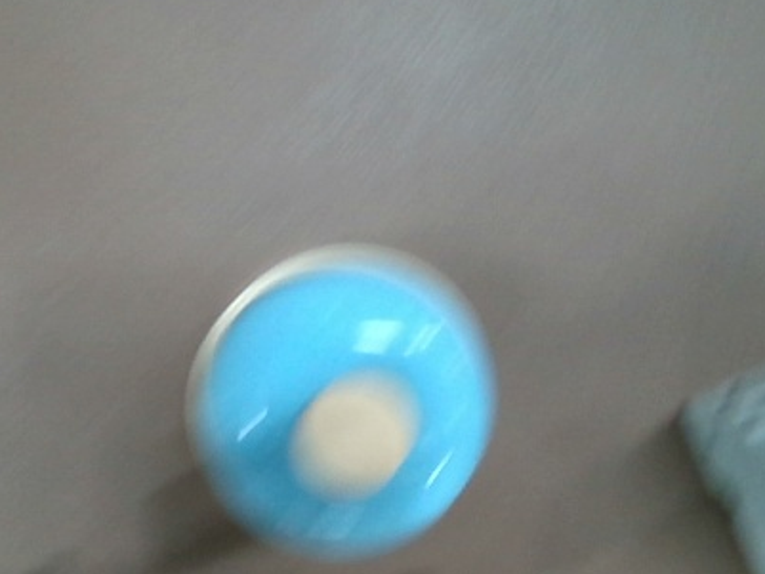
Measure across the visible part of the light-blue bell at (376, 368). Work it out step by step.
True size: about 7.3 cm
Edges: (233, 513), (455, 290)
Size in the image = sqrt((455 - 233)^2 + (513 - 290)^2) = 315 px
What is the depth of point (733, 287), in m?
0.165
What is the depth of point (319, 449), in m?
0.130
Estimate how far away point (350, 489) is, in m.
0.131
